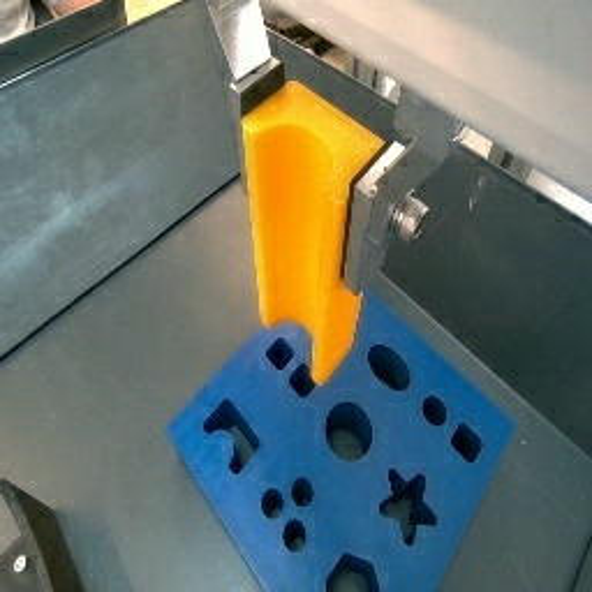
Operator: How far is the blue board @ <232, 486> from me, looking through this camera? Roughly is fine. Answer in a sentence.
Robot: The camera is 31 centimetres from the blue board @ <232, 486>.
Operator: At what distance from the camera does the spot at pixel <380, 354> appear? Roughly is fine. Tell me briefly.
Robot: 38 centimetres.
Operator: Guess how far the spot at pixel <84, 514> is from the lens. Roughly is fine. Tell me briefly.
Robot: Close to 35 centimetres.
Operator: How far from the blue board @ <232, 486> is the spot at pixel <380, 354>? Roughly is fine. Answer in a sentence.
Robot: I get 18 centimetres.
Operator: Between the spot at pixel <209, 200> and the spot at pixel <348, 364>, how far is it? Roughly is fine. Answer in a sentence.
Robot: It's about 31 centimetres.
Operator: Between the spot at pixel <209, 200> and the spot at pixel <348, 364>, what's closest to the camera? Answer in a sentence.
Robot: That's the spot at pixel <348, 364>.
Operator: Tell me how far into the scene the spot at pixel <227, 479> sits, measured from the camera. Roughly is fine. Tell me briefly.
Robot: Somewhere near 31 centimetres.
